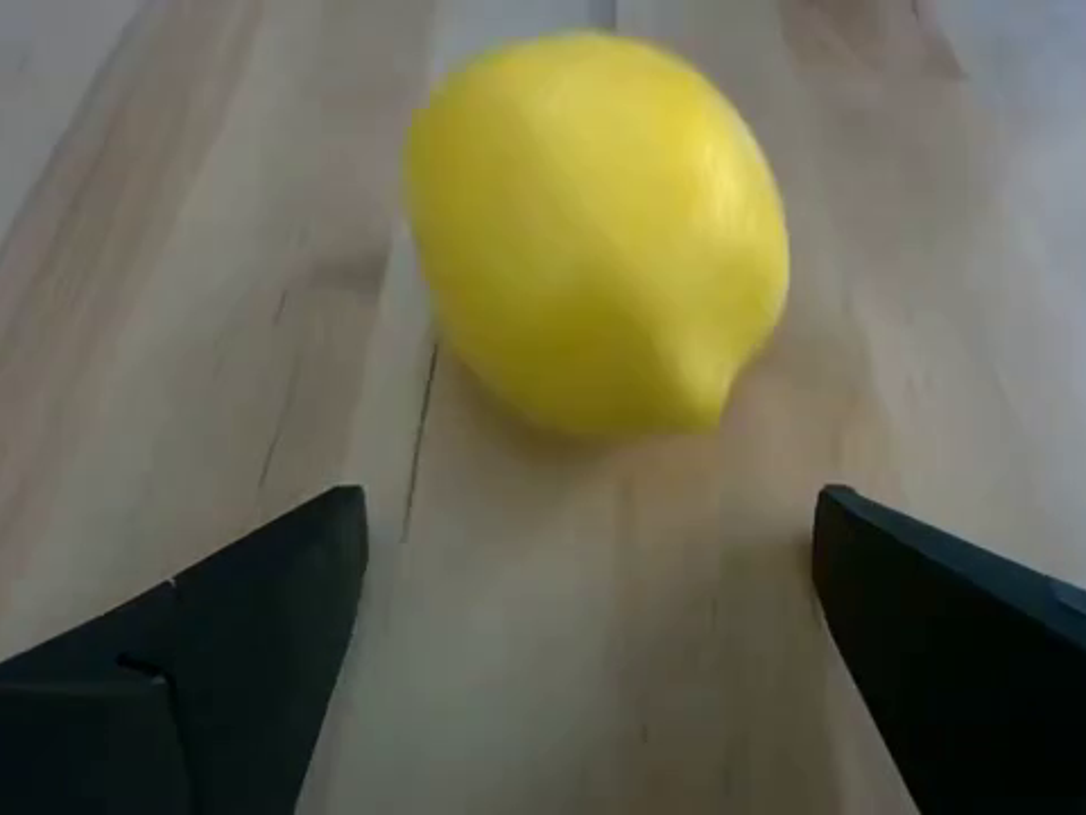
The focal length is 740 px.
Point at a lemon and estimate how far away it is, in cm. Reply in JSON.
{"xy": [596, 216], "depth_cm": 8.8}
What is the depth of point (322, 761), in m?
0.094
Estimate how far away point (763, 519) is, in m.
0.115
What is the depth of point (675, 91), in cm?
9.3
